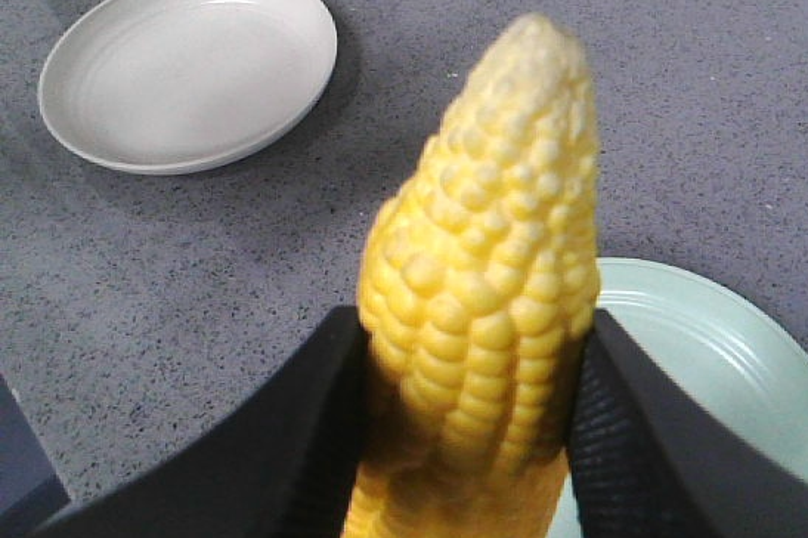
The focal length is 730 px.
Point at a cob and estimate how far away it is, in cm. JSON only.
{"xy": [482, 277], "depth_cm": 9.7}
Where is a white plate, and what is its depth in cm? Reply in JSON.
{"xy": [183, 70], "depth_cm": 53.4}
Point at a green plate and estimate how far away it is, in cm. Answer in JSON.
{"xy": [740, 365], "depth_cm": 36.9}
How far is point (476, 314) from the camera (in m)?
0.097
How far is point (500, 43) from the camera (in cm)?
10.3
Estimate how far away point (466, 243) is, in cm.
9.7
